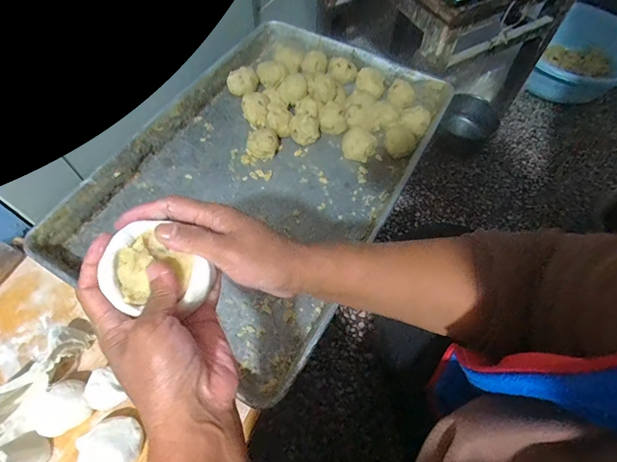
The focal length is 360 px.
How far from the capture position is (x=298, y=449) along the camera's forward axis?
2.055 ft

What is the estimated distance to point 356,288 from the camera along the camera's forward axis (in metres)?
0.292

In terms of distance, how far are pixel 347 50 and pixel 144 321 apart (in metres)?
0.615

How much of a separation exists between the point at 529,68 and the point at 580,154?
0.302 m

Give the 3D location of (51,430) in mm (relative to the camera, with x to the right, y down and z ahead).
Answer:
(-288, 224, 405)

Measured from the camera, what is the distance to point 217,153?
0.605 metres

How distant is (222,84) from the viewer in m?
0.656

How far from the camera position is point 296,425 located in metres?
0.643

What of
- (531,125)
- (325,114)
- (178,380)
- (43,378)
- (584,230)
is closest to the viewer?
(178,380)

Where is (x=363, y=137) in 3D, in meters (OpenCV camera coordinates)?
(0.088, -0.150, 0.578)

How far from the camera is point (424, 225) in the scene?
2.799ft

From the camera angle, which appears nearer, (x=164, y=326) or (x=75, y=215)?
(x=164, y=326)

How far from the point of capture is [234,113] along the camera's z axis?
646 mm

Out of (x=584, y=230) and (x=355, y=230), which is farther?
(x=584, y=230)

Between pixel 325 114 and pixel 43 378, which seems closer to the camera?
pixel 43 378

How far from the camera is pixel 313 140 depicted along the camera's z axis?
597mm

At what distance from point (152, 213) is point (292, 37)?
57.8 centimetres

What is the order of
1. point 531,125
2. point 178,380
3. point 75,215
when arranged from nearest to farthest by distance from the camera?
point 178,380
point 75,215
point 531,125

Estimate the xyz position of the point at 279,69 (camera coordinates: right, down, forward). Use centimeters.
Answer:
(-5.4, -29.8, 66.4)

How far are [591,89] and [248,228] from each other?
110.0 cm

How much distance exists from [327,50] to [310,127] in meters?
0.211

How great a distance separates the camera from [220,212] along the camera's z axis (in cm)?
28.2

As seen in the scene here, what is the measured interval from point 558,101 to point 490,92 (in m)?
0.201
